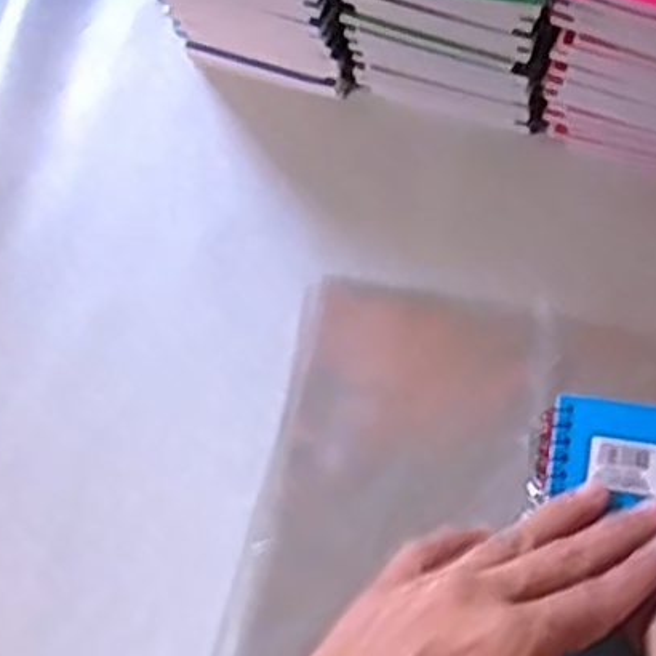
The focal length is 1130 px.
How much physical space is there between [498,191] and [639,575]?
201 millimetres

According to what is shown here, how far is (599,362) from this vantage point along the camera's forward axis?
1.611 feet

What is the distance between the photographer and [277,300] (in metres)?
0.52

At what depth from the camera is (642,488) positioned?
16.47 inches

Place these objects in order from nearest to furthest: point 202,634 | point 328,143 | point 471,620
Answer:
point 471,620 → point 202,634 → point 328,143

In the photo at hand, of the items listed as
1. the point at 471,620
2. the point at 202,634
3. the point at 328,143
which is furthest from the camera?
the point at 328,143

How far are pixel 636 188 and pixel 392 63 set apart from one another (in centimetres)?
12.8

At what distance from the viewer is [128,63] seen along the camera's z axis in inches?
21.93

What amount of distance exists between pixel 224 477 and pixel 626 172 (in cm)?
22.8

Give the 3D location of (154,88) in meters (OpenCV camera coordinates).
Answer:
(-0.084, -0.118, 0.554)

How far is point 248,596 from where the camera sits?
479 mm

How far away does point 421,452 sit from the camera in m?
0.48

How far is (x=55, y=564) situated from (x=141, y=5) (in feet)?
0.87

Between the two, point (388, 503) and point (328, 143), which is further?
point (328, 143)

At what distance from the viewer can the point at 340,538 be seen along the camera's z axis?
477 millimetres

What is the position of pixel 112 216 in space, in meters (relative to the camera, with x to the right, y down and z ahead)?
(-0.099, -0.053, 0.535)

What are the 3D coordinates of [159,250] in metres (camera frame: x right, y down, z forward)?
(-0.077, -0.037, 0.530)

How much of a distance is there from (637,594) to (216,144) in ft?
0.94

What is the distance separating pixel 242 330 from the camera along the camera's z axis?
0.52m

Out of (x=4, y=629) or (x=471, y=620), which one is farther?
(x=4, y=629)

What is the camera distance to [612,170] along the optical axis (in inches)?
20.34

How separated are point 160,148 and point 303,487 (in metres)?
0.18

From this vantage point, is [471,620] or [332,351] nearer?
[471,620]
